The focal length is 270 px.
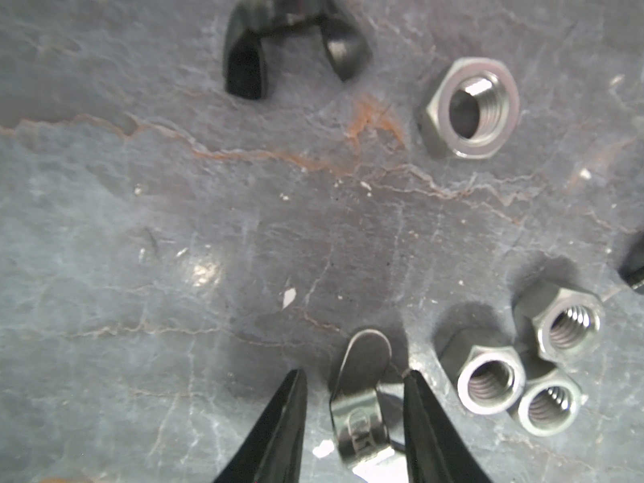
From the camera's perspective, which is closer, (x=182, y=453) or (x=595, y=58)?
(x=595, y=58)

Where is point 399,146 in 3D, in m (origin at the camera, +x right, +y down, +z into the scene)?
(0.024, -0.027, 0.080)

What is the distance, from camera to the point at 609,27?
71 millimetres

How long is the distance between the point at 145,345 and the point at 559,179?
0.478ft

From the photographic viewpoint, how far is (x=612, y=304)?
0.091 m

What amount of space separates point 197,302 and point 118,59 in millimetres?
67

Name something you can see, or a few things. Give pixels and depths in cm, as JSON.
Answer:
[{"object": "silver wing nut", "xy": [360, 401], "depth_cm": 9.1}]

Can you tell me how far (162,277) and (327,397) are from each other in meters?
0.068

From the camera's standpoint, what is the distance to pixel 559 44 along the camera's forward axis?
0.072m

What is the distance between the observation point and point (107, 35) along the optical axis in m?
0.076

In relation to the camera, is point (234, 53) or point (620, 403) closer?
point (234, 53)

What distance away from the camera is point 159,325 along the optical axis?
9.4 cm

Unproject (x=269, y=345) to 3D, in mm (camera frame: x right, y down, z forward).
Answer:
(-17, 33, 95)

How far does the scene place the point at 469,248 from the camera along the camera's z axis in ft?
0.284

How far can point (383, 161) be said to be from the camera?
0.081 meters

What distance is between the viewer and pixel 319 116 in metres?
0.079

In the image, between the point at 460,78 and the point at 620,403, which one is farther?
the point at 620,403

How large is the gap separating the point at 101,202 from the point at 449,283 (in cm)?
11.0
